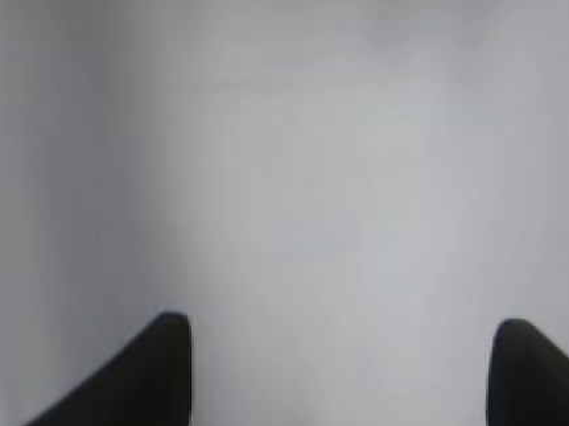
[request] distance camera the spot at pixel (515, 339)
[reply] About 10.7 cm.
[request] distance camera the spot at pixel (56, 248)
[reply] About 28.4 cm.
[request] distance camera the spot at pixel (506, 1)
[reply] About 22.3 cm.
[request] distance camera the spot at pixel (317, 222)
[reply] About 26.7 cm.
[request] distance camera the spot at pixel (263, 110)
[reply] About 24.9 cm.
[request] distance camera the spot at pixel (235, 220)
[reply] About 27.0 cm.
